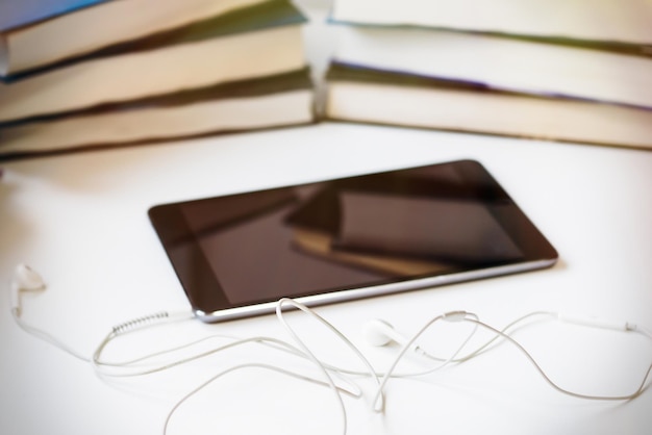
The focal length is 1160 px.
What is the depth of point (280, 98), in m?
0.74
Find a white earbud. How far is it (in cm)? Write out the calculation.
Position in the image: (24, 285)
Edges: (13, 311), (30, 267)
Span in the image = sqrt((30 - 13)^2 + (311 - 267)^2) = 47 px
Actual span ≈ 2.5 cm
Distance from the camera = focal length * actual span / span in the image = 1160 * 2.5 / 47 = 61.7 cm
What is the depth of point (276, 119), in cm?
74.6
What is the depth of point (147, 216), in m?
0.67
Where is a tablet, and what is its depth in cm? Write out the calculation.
Position in the image: (346, 238)
Edges: (168, 254), (530, 223)
Span in the image = sqrt((530 - 168)^2 + (254 - 223)^2) = 363 px
Actual span ≈ 20.1 cm
Distance from the camera = focal length * actual span / span in the image = 1160 * 20.1 / 363 = 64.2 cm
